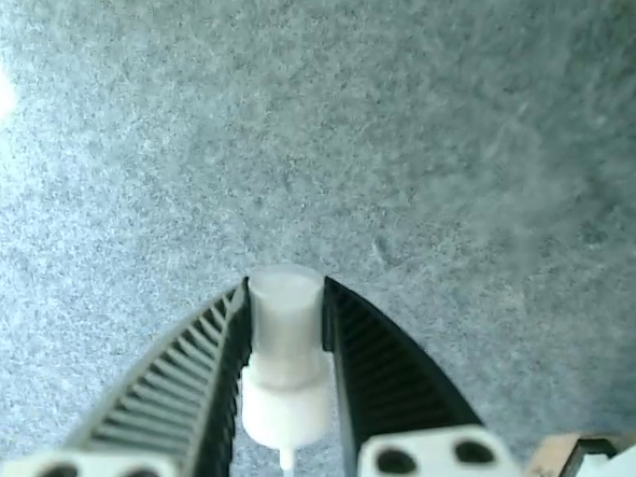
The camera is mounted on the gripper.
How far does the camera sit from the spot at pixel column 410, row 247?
It's about 10.2 in away.
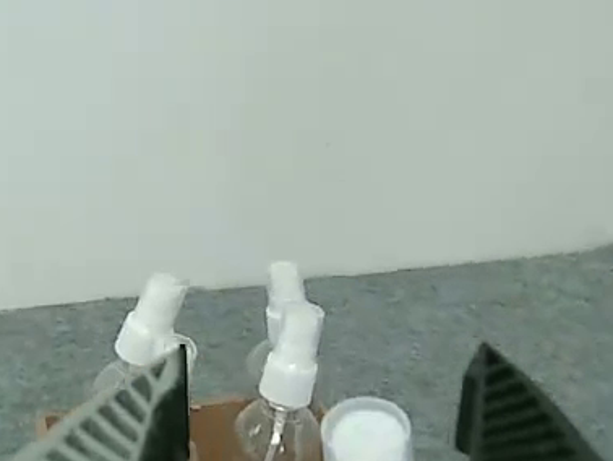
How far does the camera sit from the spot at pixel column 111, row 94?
It's about 19.0 in away.
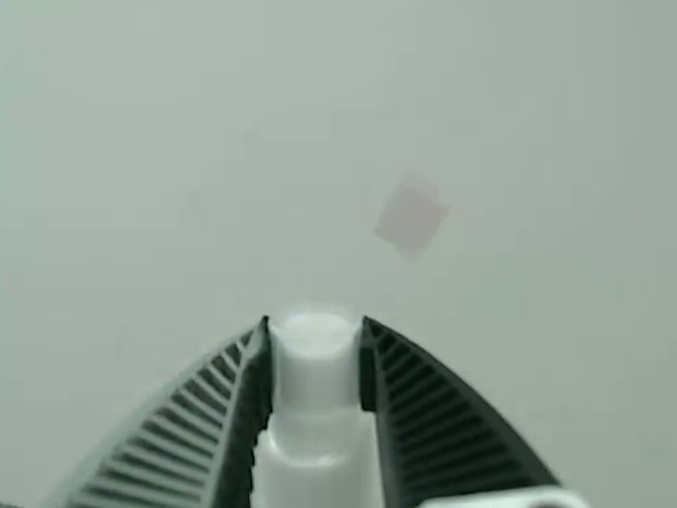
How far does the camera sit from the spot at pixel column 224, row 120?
It's about 19.3 in away.
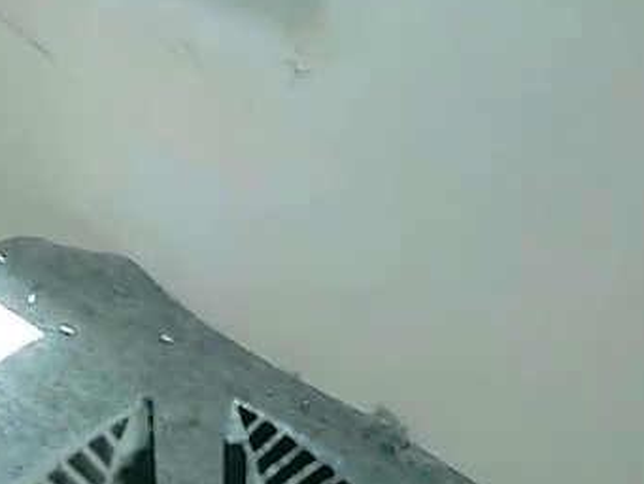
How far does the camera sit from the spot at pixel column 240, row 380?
It's about 20.7 in away.
